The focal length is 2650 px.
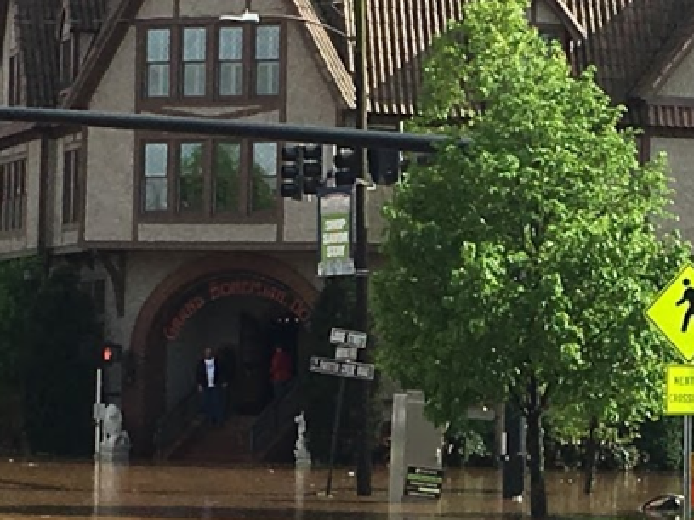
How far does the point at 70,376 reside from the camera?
63021 millimetres

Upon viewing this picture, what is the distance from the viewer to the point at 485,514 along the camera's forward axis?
127 feet

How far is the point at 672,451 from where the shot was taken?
5752cm

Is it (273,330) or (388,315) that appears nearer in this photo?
(388,315)

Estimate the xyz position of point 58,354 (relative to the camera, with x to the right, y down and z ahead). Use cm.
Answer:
(-680, 223, 6273)

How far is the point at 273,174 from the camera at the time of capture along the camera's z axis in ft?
195

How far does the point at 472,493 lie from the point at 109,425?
16616 millimetres

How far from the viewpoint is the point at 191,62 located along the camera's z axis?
59.2 meters

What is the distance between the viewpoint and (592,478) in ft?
160

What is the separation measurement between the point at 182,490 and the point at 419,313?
27.1 ft

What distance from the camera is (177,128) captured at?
109 ft

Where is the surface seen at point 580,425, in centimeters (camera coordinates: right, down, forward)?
(357, 253, 4034)

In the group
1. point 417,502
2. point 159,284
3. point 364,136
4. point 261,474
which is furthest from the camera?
point 159,284

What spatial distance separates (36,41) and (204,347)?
9.25 meters

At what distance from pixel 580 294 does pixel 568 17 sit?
870 inches

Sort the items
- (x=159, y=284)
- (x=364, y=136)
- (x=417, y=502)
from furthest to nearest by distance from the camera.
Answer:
(x=159, y=284) → (x=417, y=502) → (x=364, y=136)

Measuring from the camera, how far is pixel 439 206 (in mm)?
37917

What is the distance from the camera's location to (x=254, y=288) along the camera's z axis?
60957mm

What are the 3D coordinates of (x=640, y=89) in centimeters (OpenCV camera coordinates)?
(648, -377, 5853)

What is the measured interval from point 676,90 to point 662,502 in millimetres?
20806

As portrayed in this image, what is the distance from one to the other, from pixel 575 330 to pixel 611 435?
42.3ft

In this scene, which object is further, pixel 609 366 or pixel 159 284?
pixel 159 284

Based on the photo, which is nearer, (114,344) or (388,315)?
(388,315)
